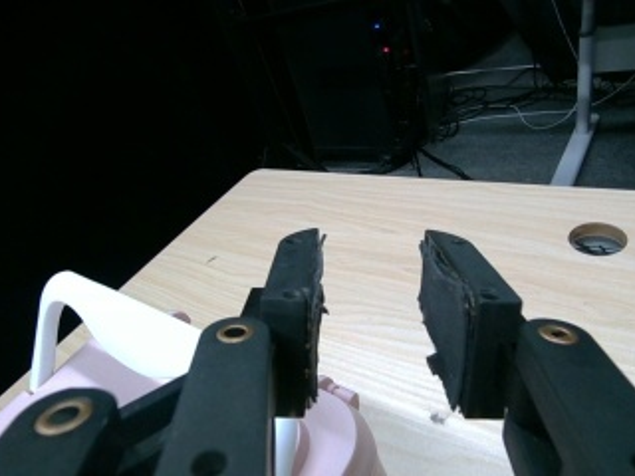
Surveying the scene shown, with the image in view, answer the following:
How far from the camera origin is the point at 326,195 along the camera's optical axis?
629 millimetres

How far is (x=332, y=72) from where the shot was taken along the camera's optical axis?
1.605 metres

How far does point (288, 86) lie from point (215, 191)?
0.525 meters

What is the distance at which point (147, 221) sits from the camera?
1234mm

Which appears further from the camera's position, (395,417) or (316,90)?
(316,90)

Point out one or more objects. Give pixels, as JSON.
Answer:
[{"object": "handle", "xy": [88, 306]}]

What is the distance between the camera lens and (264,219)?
63.4 cm

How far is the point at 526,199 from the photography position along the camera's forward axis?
0.485m

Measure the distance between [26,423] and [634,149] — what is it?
1825 mm

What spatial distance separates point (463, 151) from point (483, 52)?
0.649 metres

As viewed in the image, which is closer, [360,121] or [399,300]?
[399,300]

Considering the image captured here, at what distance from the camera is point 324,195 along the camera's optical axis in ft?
2.069

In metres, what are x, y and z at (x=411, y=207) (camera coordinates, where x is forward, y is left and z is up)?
(0.541, -0.119, 0.039)

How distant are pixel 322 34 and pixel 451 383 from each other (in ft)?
5.327

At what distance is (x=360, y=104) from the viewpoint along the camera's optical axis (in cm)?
166.0

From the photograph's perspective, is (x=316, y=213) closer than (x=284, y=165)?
Yes

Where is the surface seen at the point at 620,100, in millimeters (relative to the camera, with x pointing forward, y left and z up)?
(1697, -1234, 563)

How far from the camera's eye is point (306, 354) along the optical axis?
0.249 feet
